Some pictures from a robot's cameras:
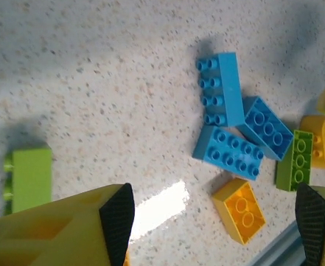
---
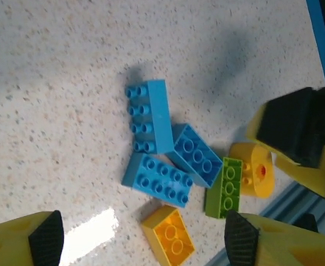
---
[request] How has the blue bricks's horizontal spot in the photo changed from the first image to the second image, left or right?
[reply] left
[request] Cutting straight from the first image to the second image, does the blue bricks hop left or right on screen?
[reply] left
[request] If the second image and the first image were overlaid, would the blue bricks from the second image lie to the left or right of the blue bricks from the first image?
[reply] left
